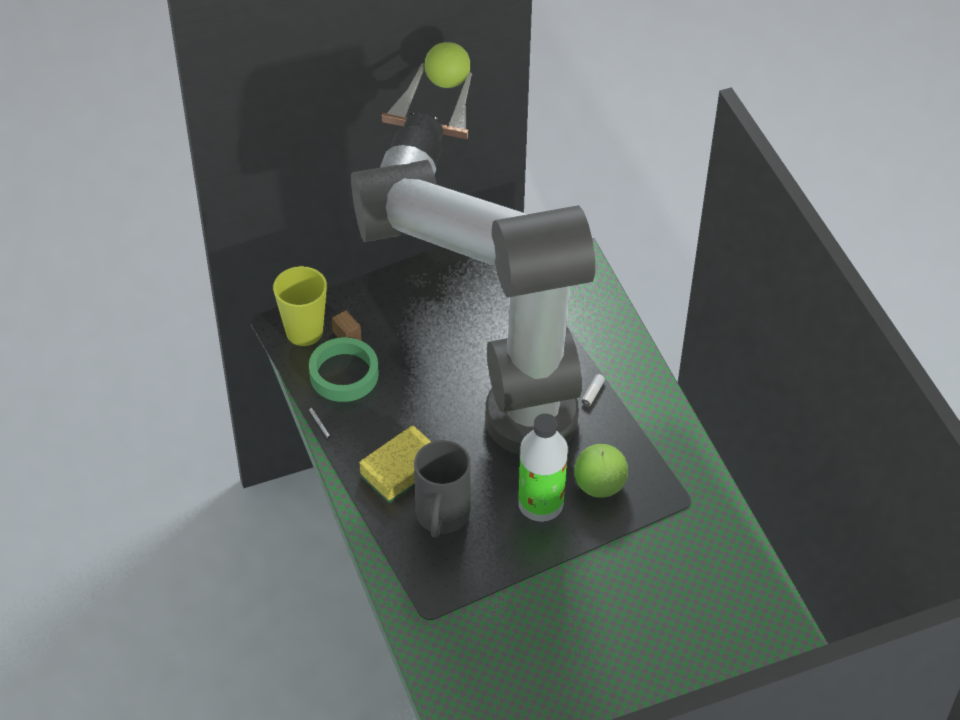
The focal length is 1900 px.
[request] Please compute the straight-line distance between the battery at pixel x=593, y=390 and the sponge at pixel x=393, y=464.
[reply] Roughly 0.31 m.
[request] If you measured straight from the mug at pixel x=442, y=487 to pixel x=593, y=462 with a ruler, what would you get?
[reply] Roughly 0.21 m.
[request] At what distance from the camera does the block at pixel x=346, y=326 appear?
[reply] Roughly 2.70 m.
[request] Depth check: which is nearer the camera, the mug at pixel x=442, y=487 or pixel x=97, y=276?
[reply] The mug at pixel x=442, y=487.
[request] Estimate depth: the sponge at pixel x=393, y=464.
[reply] Roughly 2.55 m.
